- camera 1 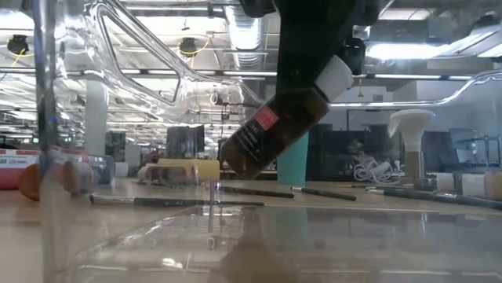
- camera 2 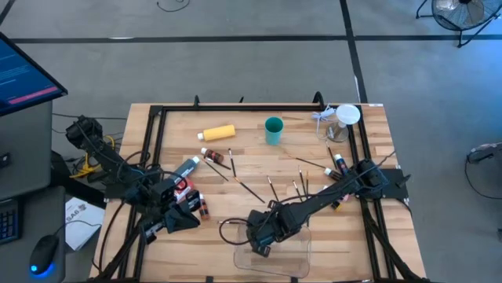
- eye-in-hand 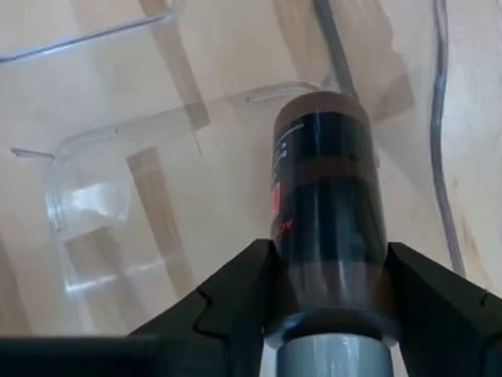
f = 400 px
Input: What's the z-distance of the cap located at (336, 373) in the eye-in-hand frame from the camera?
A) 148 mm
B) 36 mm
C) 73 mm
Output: C) 73 mm
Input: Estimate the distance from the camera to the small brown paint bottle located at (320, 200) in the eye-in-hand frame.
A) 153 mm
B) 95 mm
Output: B) 95 mm
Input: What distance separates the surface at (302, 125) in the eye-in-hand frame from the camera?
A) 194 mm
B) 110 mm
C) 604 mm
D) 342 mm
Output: B) 110 mm
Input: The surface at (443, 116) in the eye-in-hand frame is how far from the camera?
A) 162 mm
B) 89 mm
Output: A) 162 mm
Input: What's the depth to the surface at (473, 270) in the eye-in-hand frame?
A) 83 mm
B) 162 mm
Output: B) 162 mm
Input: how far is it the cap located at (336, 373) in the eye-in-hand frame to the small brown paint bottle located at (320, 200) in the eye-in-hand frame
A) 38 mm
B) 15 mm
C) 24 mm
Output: A) 38 mm
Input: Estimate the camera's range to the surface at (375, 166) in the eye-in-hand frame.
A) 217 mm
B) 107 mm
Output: B) 107 mm
